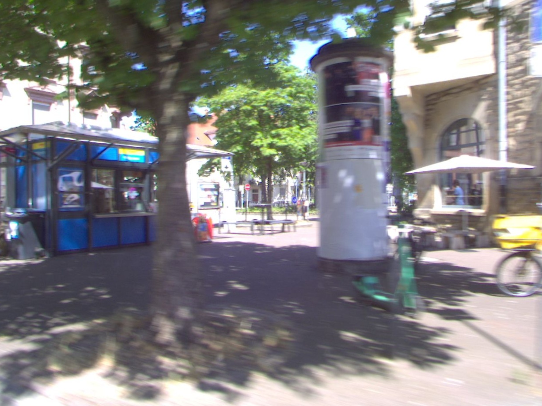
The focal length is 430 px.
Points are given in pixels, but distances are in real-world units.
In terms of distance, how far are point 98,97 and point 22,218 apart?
566 cm

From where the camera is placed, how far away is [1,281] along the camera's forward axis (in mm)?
7784

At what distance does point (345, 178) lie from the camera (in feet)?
25.4

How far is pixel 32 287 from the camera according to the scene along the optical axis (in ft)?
23.7

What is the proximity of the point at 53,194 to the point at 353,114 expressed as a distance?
276 inches

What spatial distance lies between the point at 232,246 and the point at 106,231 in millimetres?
3301

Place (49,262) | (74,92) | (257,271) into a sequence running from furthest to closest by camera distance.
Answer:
1. (49,262)
2. (257,271)
3. (74,92)

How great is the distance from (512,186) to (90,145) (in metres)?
10.4

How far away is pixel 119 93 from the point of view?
4.68 meters

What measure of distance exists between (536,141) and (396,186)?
15.8 feet

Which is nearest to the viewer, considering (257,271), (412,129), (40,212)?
(257,271)

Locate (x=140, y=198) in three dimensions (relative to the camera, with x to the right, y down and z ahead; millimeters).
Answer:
(-4001, -121, 13502)

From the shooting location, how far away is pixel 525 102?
1004 centimetres

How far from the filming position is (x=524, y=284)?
5.56 metres

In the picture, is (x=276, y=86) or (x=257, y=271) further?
(x=257, y=271)

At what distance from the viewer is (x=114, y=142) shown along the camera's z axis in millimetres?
10006

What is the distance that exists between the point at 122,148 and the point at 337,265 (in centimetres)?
700

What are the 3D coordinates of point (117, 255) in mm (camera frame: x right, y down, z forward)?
(-3627, 1195, 10408)

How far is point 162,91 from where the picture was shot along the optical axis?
4066mm

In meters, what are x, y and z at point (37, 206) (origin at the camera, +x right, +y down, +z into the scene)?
(-5.60, 0.08, 10.59)

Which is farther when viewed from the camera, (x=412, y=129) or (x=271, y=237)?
(x=271, y=237)

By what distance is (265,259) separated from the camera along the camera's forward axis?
32.2 ft
